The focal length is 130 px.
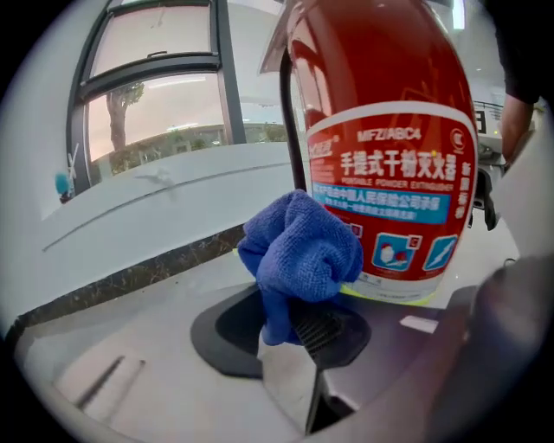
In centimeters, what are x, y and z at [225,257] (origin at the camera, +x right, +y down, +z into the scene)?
(-19.1, 14.2, 46.4)

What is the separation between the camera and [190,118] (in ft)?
1.840

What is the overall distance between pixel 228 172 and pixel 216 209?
136mm

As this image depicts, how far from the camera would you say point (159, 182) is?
12.12 inches

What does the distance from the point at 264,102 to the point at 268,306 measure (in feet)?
3.651

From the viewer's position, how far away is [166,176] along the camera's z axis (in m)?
0.316

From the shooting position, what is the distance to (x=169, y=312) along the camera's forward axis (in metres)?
0.244

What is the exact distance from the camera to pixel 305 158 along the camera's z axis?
1.978 feet

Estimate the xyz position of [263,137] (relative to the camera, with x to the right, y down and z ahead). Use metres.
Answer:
(-0.088, -0.578, 0.818)

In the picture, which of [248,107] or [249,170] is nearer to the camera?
[249,170]

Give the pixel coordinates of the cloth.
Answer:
[303, 251]

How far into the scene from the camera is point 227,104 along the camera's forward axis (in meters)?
0.548

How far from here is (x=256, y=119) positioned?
0.754 metres

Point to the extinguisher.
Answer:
[382,130]

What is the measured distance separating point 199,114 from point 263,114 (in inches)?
16.79

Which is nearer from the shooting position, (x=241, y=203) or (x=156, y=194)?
(x=156, y=194)

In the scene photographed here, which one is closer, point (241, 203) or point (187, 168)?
point (187, 168)

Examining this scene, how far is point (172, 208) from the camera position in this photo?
1.142 ft

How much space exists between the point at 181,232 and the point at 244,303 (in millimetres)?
427
